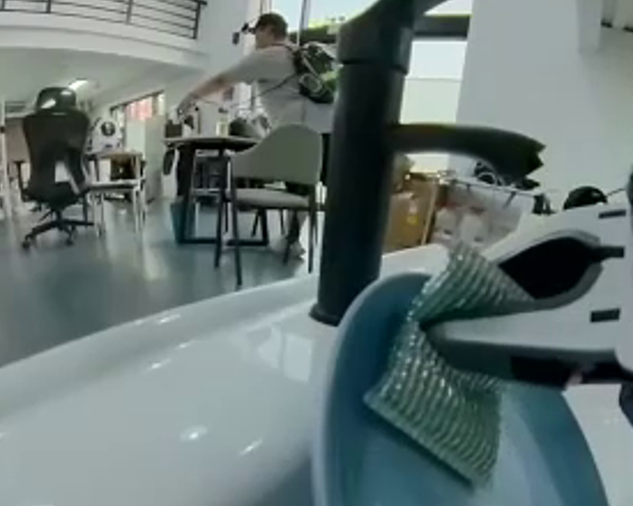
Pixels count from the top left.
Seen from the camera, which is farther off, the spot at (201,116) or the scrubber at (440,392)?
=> spot at (201,116)
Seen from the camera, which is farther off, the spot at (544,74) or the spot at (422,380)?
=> spot at (544,74)
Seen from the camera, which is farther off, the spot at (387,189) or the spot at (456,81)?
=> spot at (456,81)
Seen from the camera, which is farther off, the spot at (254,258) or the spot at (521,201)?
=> spot at (521,201)
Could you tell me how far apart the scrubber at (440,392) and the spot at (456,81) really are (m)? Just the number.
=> 4.60
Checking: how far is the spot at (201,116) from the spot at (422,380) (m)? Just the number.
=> 6.44
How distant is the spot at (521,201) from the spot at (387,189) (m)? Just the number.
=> 3.48
